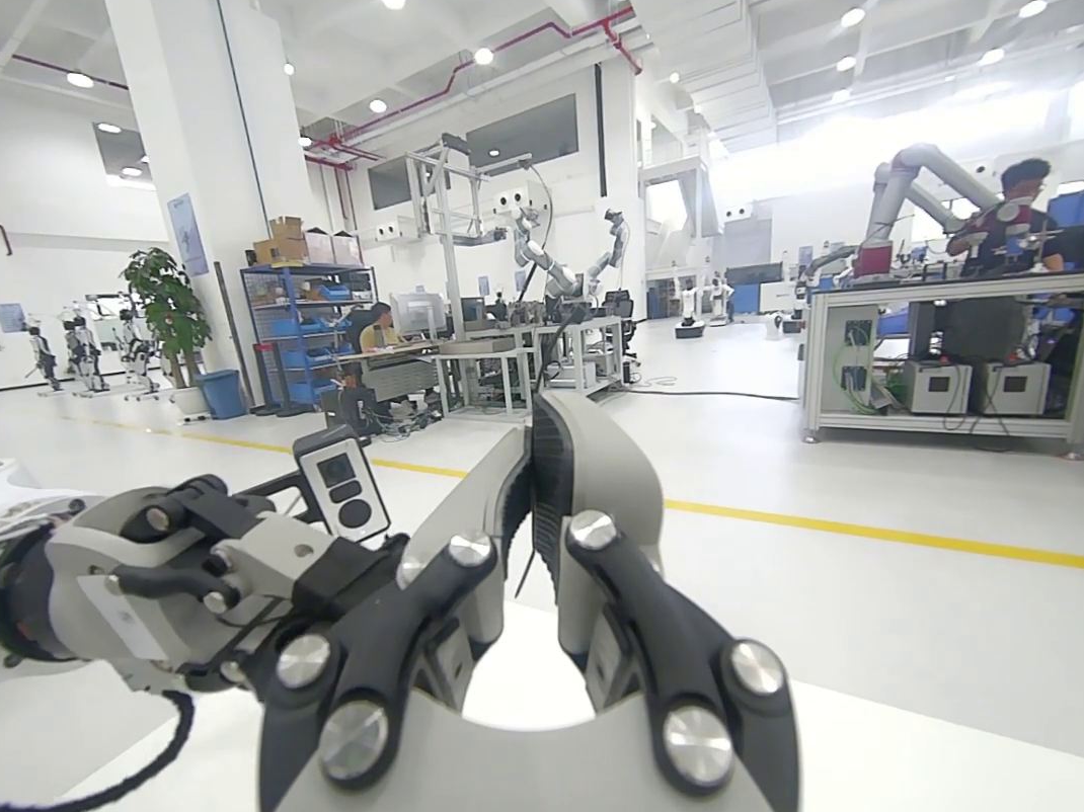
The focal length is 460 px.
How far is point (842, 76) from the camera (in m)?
5.789
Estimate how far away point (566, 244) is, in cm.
646.9
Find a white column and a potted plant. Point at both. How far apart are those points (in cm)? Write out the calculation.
White column: pixel (210, 90), depth ~ 377.3 cm
Potted plant: pixel (155, 279), depth ~ 409.1 cm
Offset across the image ~ 164.8 cm
Depth offset = 409.1 - 377.3 = 31.8 cm
Straight-line distance = sqrt(offset across the image**2 + depth offset**2) = sqrt(164.8**2 + 31.8**2) = 167.8 cm
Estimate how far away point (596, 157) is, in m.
6.163
